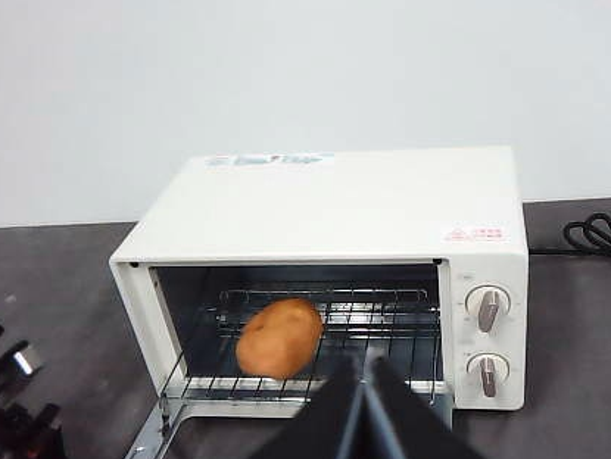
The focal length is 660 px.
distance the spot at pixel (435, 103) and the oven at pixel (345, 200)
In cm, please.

~36.1 centimeters

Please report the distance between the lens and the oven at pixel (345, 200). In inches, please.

~24.9 inches

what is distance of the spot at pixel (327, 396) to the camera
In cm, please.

~10.8 centimeters

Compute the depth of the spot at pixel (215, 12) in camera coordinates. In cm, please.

~90.5 centimeters

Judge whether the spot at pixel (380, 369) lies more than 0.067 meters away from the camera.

Yes

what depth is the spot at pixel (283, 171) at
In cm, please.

~70.7 centimeters

